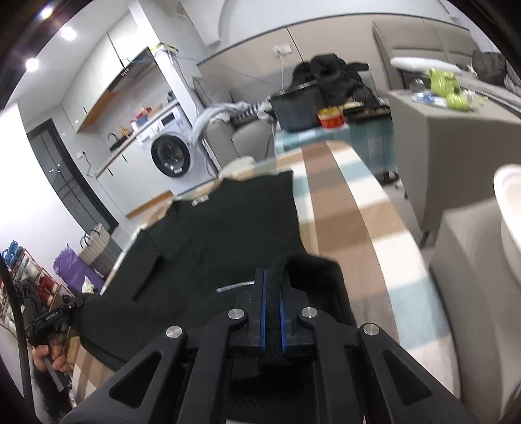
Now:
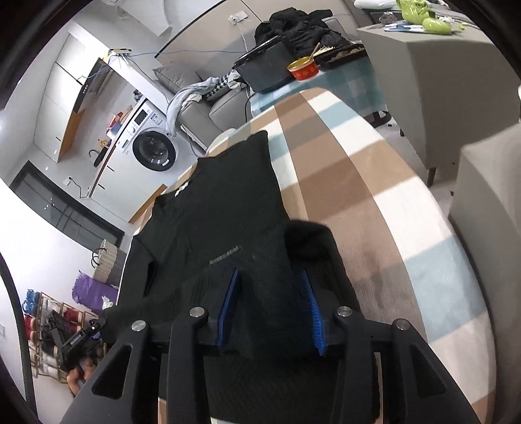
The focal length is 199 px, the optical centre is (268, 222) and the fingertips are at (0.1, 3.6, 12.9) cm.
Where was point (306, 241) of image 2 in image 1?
[316, 272]
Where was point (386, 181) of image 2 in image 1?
[383, 231]
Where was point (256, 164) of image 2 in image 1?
[279, 196]
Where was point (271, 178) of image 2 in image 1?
[292, 212]
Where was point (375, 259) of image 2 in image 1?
[367, 287]
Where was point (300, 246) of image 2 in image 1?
[310, 274]
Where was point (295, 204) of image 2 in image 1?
[309, 237]
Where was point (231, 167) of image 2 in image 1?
[254, 194]
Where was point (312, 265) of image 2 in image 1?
[317, 292]
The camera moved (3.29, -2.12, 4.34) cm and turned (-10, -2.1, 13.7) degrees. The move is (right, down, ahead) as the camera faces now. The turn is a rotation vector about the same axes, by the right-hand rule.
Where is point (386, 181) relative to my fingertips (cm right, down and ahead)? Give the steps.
In image 1: (383, 231)
Lens distortion: too large to triangulate
Depth by eye ≈ 16.4 cm
Right of the camera ≈ 11.3 cm
Down from the camera ≈ -3.9 cm
From the fingertips = (right, down, depth) − fingertips = (11.3, -3.9, 16.4) − (0.1, 3.6, 12.9) = (11.2, -7.5, 3.5) cm
Between the fingers? no
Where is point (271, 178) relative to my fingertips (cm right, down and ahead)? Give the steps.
In image 1: (292, 212)
Lens distortion: small
Without the rotation = (292, 212) rotated by (10, 2.1, -13.7) degrees = (293, 170)
Parallax in x = 293 − 271 = 22 px
Pixels from centre = 293 − 268 = 25 px
Depth = (focal length × move right − pixels from centre × move ahead) ÷ parallax = (199 × 3.29 − 25 × 4.34) ÷ 22 = (654.71 − 108.5) ÷ 22 = 546.21 ÷ 22 = 24.8 cm
Right of the camera = (x − centre x) × depth ÷ focal length = (271 − 268) × 24.8 ÷ 199 = 0.4 cm
Down from the camera = (y − centre y) × depth ÷ focal length = (178 − 222) × 24.8 ÷ 199 = -5.5 cm
From the fingertips = (right, down, depth) − fingertips = (0.4, -5.5, 24.8) − (0.1, 3.6, 12.9) = (0.3, -9.1, 11.9) cm
Between the fingers? no
